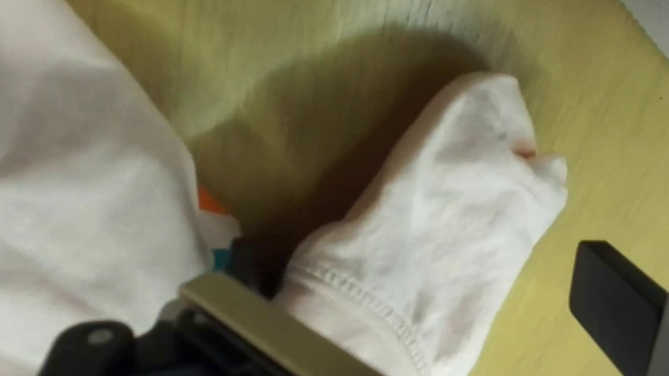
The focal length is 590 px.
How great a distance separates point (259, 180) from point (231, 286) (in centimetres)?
8.8

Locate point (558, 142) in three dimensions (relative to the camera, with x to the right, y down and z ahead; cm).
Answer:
(9.9, -2.0, 26.5)

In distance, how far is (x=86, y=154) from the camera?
0.490ft

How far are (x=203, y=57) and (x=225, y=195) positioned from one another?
0.175 feet

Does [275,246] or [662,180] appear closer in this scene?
[275,246]

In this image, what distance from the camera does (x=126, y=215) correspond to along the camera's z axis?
0.161 metres

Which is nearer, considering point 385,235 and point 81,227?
point 81,227

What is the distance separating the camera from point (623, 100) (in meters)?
0.267

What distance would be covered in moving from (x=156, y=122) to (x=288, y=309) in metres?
0.069

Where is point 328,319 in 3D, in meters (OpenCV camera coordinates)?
(-0.002, 0.040, 0.179)

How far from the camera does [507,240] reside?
208 mm

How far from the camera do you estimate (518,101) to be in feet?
0.673

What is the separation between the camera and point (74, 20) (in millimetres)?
142

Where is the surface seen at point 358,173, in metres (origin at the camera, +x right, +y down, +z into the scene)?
(0.009, -0.006, 0.225)

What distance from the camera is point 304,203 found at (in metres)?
0.222

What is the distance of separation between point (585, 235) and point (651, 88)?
8.7 centimetres

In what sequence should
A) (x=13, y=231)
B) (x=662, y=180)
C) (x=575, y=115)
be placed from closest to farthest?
(x=13, y=231) → (x=575, y=115) → (x=662, y=180)

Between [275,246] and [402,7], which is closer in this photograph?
[402,7]

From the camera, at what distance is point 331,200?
0.227m

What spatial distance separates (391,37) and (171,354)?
0.128m

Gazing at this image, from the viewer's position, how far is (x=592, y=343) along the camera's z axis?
1.330 ft

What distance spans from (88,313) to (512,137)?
0.149 metres

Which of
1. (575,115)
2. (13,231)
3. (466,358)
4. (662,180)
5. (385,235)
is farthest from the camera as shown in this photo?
(662,180)
